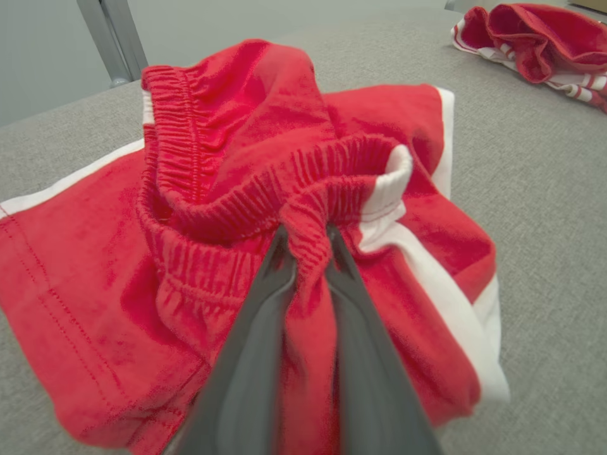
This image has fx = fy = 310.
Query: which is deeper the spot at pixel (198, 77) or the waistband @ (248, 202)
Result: the spot at pixel (198, 77)
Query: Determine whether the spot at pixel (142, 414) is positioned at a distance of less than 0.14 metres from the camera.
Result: yep
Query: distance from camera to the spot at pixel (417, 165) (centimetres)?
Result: 11.7 centimetres
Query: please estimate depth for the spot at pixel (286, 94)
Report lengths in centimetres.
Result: 11.5 centimetres
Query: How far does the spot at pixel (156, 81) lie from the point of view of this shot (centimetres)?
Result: 14.3 centimetres
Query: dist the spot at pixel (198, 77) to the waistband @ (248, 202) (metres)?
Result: 0.097 metres
